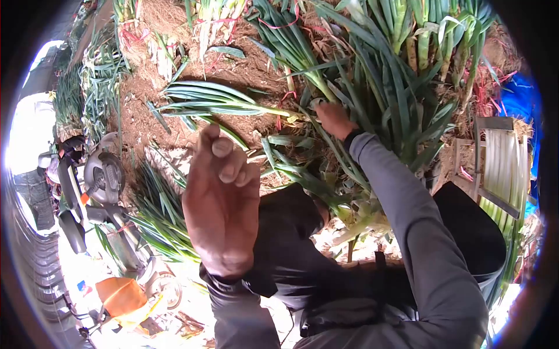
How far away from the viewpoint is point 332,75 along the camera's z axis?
518 millimetres

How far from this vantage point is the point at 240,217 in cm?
18.3

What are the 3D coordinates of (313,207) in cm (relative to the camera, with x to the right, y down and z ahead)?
(10.7, 8.2, 53.3)

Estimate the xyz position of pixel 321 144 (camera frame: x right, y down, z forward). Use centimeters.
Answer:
(14.3, -11.8, 57.2)

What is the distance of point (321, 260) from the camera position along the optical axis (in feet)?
1.34

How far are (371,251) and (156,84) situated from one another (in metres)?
1.32

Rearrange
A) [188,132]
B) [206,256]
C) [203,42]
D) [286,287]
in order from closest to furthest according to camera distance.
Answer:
[206,256], [286,287], [203,42], [188,132]

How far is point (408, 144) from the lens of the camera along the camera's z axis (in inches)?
15.54

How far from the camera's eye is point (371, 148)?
0.34 metres

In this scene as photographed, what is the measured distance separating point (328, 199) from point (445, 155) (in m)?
0.55

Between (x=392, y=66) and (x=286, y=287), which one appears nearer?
(x=286, y=287)

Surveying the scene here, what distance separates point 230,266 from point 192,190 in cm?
9.7

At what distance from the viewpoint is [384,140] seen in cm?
43.7

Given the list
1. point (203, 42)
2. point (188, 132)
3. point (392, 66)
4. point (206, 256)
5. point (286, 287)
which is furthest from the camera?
point (188, 132)

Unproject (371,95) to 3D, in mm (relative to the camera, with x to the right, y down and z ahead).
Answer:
(281, -257, 445)

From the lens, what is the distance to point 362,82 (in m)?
0.46

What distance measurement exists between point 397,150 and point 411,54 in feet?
1.13

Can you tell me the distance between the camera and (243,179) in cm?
16.9

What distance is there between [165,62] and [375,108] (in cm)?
92.5

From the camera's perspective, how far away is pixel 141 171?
90.1 centimetres

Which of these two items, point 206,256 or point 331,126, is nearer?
point 206,256

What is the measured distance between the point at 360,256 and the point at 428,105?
67.9 cm
